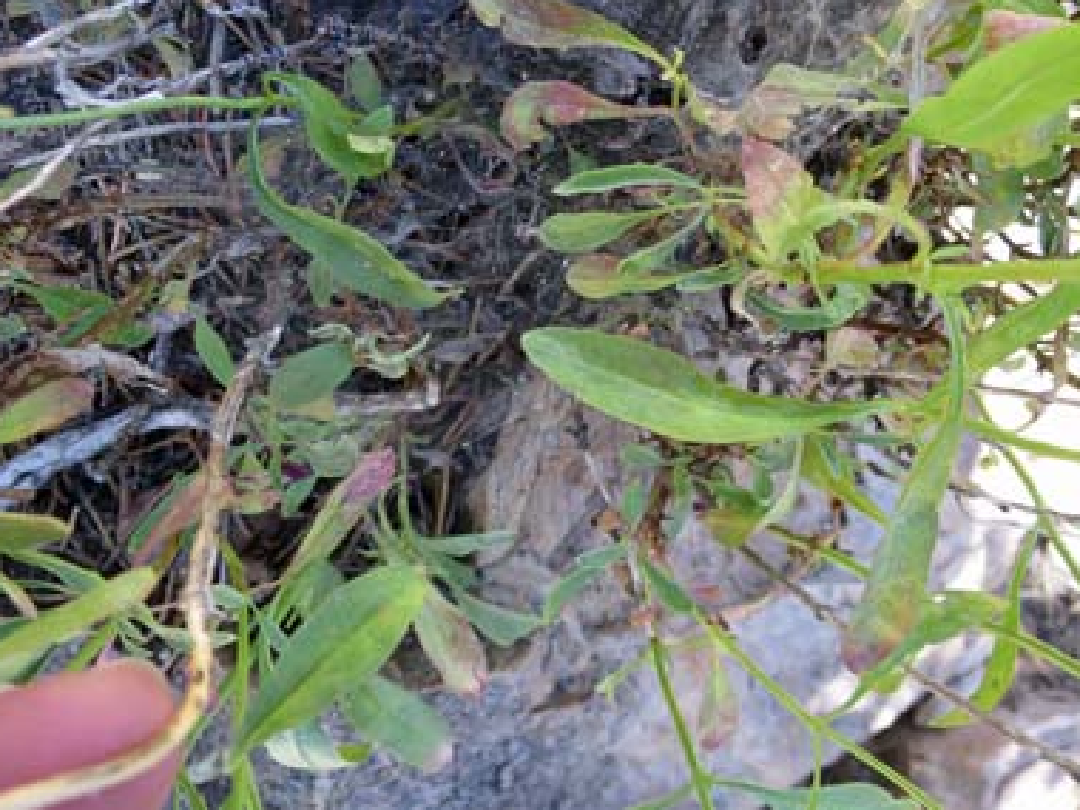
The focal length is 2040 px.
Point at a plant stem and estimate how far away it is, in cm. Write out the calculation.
Pixel: (680, 726)
Edge pixels: (652, 635), (709, 808)
Span in the image = √((709 − 652)² + (808 − 635)²) = 182 px
Real span ≈ 2.2 cm
Depth = focal length × real span ÷ span in the image = 2040 × 2.2 ÷ 182 = 24.7 cm
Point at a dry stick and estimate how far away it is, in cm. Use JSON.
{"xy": [950, 694], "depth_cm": 26.6}
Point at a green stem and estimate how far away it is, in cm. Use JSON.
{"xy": [1078, 569], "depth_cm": 26.2}
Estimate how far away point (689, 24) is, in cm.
25.8
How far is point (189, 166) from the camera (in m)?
0.261
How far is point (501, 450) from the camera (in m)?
0.304
